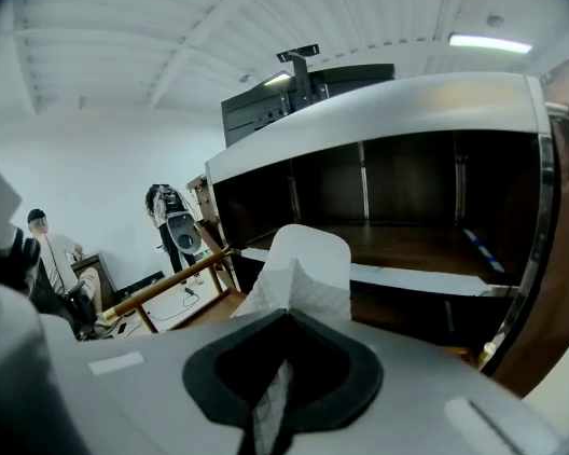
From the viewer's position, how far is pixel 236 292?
0.492m

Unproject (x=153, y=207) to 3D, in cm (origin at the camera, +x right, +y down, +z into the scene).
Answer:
(-150.8, -23.0, 159.3)

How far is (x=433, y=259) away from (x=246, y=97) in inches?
51.68

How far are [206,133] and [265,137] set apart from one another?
343.3cm

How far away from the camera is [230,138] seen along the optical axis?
41.62 inches

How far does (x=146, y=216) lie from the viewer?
2.072m

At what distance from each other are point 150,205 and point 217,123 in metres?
2.420

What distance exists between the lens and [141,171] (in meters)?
1.996

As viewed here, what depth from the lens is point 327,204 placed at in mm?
751

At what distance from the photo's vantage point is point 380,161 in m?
0.548

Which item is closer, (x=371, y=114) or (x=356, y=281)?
(x=371, y=114)

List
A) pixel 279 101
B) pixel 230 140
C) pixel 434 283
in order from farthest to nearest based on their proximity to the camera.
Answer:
pixel 230 140
pixel 279 101
pixel 434 283

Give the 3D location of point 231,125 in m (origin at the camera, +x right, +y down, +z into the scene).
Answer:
(-0.382, -0.722, 1.023)

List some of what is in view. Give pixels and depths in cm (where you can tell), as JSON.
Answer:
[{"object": "shelf", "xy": [417, 275], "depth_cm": 24.1}, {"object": "slipper", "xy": [297, 271]}]

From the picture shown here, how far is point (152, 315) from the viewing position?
1.322 meters

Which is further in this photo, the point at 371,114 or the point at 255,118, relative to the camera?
the point at 255,118

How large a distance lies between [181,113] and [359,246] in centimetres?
364.4

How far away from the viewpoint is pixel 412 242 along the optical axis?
0.371 metres
